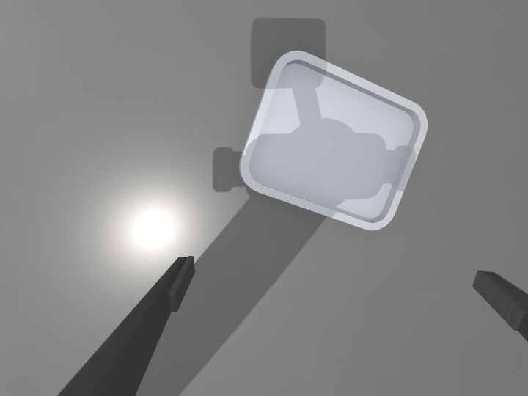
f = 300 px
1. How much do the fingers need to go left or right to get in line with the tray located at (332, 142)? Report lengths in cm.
right: 2.1 cm
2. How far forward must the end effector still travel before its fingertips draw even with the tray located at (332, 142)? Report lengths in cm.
13.7 cm
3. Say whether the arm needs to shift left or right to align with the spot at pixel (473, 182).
right
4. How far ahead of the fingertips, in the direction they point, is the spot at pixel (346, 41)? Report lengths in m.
0.159 m
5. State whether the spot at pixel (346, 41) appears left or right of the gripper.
right
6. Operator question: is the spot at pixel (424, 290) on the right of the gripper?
yes
